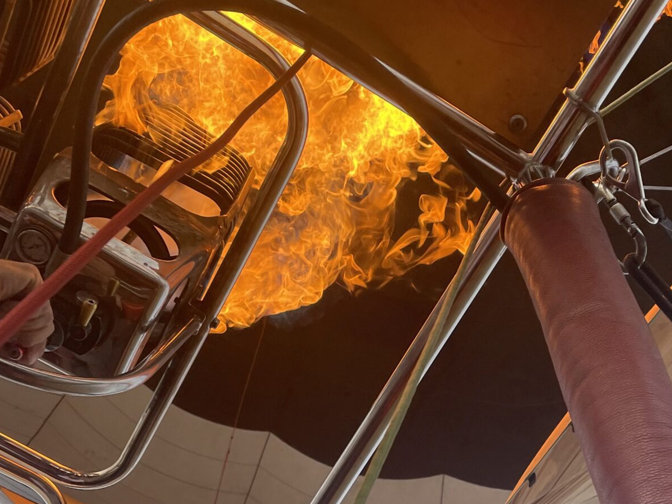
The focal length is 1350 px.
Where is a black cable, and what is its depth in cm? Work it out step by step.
Location: (294, 32)
Endpoints: (81, 84), (497, 174)
Size in pixels = √((497 - 81)² + (174 - 84)²) = 426 px
Physical size ≈ 51.4 cm
Distance from the camera = focal length · physical size / size in pixels = 1350 · 51.4 / 426 = 162.9 cm
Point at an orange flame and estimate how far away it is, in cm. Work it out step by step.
Location: (324, 176)
Endpoints: (137, 38), (431, 262)
Size in pixels = √((431 - 137)² + (262 - 38)²) = 370 px
Physical size ≈ 69.1 cm
Distance from the camera = focal length · physical size / size in pixels = 1350 · 69.1 / 370 = 252.1 cm
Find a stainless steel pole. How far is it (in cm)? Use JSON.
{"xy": [57, 79], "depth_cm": 176.9}
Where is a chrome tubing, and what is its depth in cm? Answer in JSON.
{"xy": [354, 460], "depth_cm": 194.4}
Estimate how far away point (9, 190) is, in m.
1.791
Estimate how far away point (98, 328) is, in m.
1.841
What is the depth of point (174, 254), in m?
1.877
